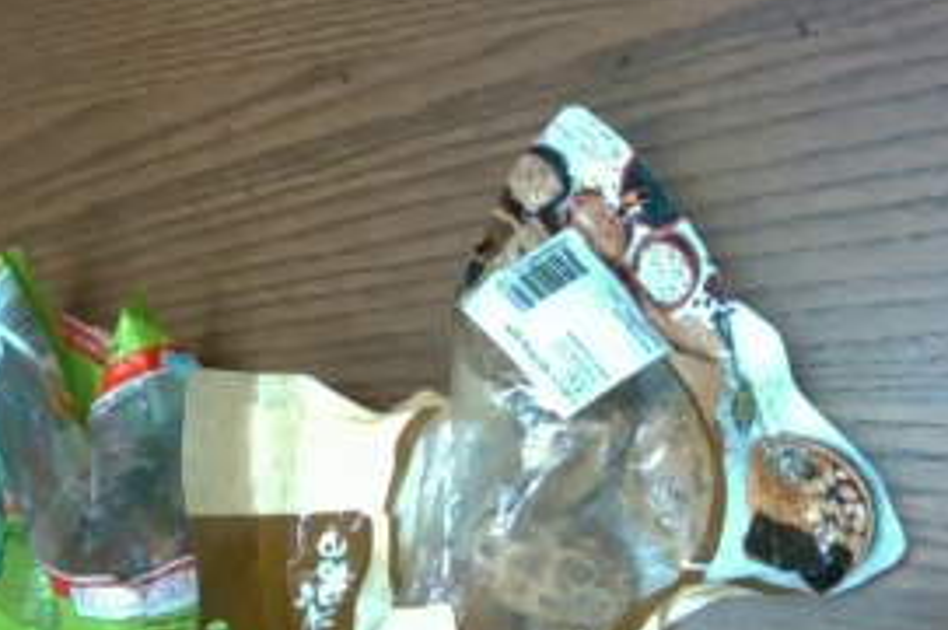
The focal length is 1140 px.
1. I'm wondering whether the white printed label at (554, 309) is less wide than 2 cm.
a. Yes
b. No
b
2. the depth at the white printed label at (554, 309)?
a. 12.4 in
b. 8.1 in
a
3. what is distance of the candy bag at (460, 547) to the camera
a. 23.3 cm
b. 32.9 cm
b
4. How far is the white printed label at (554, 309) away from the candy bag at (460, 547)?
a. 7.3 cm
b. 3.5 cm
a
